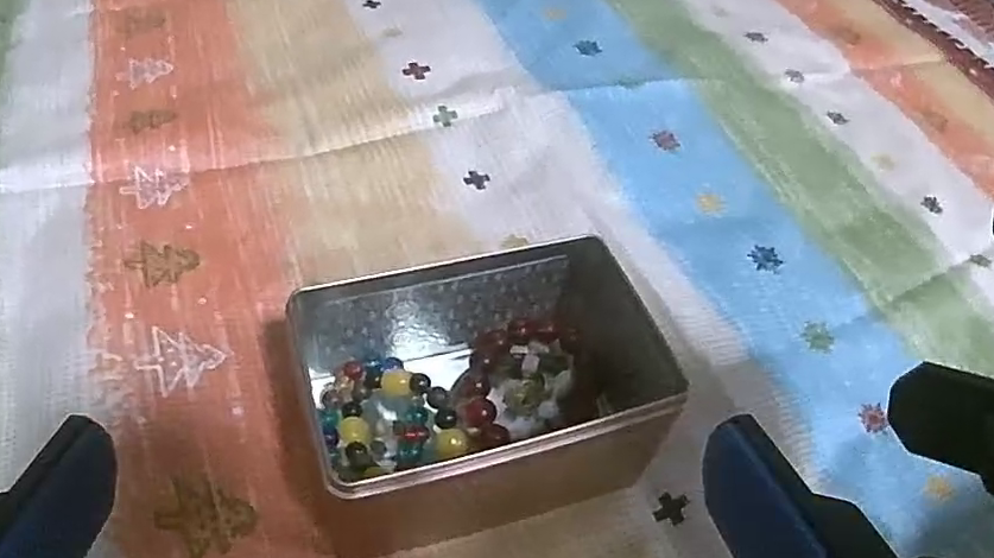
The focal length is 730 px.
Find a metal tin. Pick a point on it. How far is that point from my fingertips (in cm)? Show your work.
Where the fingertips would meet: at (406, 413), depth ≈ 13.1 cm
Metal tin: at (425, 316), depth ≈ 31.9 cm
Ahead = object depth - fingertip depth = 31.9 - 13.1 = 18.8 cm
Right of the fingertips ≈ 0.8 cm
Down from the fingertips ≈ 0.6 cm
Distance = √(ahead² + right² + down²) = √(18.8² + 0.8² + 0.6²) = 18.8 cm
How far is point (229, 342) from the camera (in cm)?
33.8
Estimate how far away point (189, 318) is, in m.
0.346
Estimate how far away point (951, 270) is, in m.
0.398
